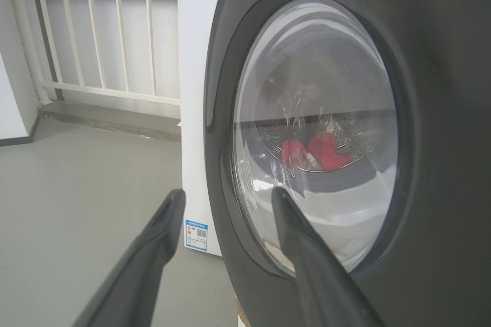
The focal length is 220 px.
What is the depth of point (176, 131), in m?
1.278
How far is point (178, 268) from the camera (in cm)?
66.8
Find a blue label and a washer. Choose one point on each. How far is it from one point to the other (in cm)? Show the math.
Blue label: at (196, 234), depth: about 66.0 cm
Washer: at (193, 114), depth: about 47.6 cm
Gap in the image plane: about 31.1 cm
Depth gap = 66.0 - 47.6 = 18.4 cm
Total distance = sqrt(gap in the image plane^2 + depth gap^2) = sqrt(31.1^2 + 18.4^2) = 36.1 cm
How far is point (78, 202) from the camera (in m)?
0.877
